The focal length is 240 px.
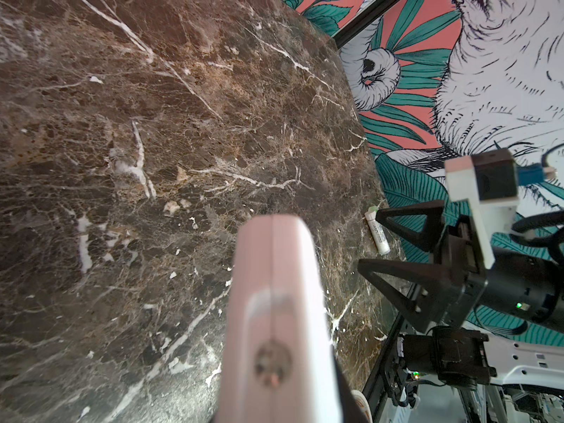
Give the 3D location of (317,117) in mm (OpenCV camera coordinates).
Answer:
(76, -188, 499)

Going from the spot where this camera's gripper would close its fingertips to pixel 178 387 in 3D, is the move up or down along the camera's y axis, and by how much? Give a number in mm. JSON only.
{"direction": "down", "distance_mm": 89}

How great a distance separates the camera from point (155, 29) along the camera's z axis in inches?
10.42

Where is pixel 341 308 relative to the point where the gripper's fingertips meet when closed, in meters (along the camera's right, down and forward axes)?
(0.097, 0.102, 0.302)

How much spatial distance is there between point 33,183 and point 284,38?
473mm

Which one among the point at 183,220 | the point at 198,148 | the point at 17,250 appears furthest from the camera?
the point at 198,148

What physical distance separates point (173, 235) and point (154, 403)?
16.2 centimetres

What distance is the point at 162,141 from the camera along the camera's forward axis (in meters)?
0.241

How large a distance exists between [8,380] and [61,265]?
62 millimetres

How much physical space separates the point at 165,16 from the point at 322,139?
0.314 m

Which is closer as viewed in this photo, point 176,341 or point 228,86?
point 176,341

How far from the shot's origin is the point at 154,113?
0.794 feet

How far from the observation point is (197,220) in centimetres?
25.0

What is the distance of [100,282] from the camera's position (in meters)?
0.182

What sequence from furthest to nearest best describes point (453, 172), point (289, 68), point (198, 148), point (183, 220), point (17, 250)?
1. point (289, 68)
2. point (198, 148)
3. point (183, 220)
4. point (453, 172)
5. point (17, 250)

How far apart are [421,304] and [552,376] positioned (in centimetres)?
32.3

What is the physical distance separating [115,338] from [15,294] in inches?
2.55

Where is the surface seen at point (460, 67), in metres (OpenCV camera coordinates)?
(0.455, -0.341, 0.584)

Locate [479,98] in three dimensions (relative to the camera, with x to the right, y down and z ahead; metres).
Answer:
(0.491, -0.261, 0.572)

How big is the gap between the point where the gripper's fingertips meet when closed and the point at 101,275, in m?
0.163

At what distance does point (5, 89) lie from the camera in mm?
167

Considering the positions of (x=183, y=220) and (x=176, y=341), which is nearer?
(x=176, y=341)

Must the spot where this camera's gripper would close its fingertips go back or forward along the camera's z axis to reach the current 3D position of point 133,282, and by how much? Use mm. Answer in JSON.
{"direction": "forward", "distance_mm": 102}

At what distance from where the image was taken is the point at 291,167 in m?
0.389

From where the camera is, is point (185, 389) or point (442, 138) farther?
point (442, 138)

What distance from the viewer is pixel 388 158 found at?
0.731 m

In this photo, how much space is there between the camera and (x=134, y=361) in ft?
0.611
